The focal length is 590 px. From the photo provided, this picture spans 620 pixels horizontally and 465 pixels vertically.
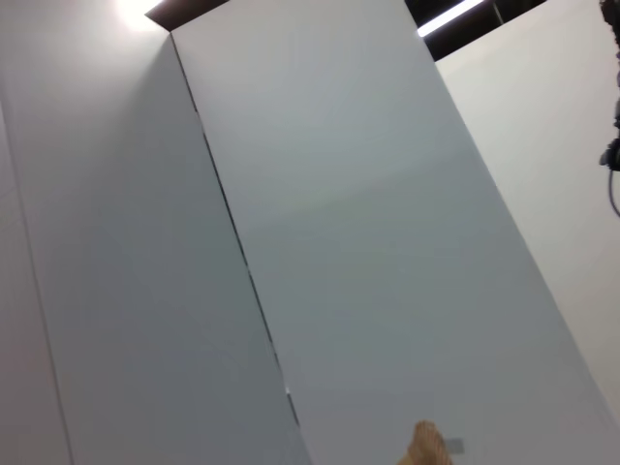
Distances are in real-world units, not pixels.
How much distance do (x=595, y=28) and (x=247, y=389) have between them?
2.248 m

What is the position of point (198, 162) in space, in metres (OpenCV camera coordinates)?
(-0.189, -0.131, 1.061)

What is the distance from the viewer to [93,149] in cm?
79.0

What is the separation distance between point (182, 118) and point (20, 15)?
355 mm

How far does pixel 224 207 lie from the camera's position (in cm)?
107.3

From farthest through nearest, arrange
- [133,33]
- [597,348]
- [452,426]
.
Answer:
[597,348] > [133,33] > [452,426]

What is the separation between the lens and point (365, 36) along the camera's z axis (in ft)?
3.412

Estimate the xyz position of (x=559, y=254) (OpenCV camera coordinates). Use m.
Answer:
(0.958, 0.072, 2.230)

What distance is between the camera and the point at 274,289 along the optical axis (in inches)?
40.11

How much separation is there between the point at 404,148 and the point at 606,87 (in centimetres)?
174.1

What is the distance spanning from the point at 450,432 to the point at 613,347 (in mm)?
1499

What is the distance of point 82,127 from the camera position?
2.592ft

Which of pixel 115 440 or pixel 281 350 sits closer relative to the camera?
pixel 115 440

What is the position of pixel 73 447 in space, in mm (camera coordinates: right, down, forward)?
(-209, 193, 540)

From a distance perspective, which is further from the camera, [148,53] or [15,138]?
[148,53]

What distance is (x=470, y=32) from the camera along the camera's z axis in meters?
3.537

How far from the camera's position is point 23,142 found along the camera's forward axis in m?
0.669

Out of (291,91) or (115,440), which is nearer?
(115,440)

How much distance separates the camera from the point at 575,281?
7.167 ft

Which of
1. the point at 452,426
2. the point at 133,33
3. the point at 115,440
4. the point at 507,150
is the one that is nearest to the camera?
the point at 115,440

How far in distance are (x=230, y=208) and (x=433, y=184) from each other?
1.213ft

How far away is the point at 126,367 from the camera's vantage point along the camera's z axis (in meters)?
0.659

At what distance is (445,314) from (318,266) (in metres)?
0.223
